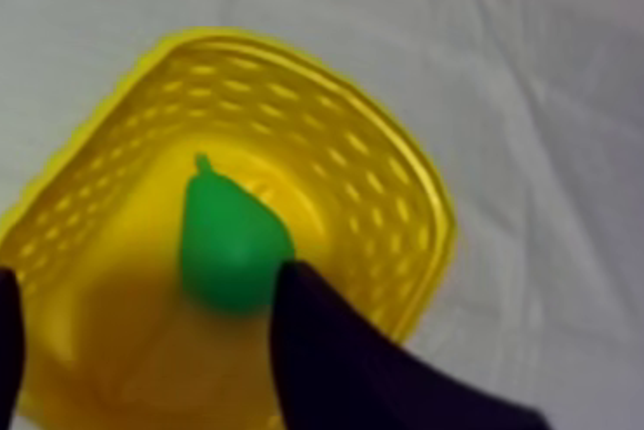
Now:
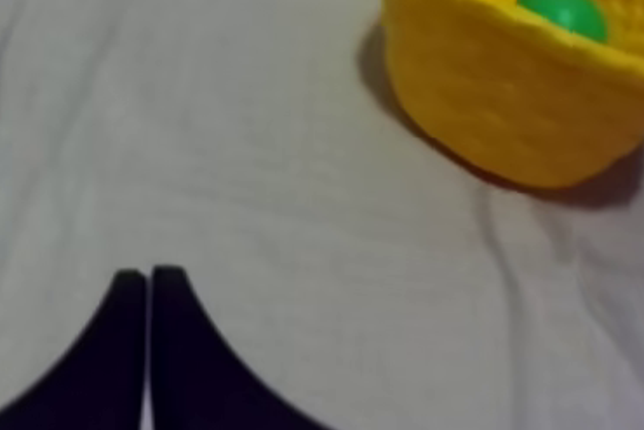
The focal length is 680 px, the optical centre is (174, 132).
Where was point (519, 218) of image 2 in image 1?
out of view
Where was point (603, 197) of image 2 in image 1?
out of view
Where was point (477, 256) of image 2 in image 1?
out of view
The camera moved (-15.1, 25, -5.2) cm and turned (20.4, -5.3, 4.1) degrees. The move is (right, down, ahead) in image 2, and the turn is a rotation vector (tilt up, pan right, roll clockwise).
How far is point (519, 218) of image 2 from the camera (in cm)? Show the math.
In image 1: out of view, so can't triangulate
Depth ≈ 30.1 cm
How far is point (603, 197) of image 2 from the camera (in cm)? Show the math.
In image 1: out of view, so can't triangulate
Depth ≈ 30.7 cm
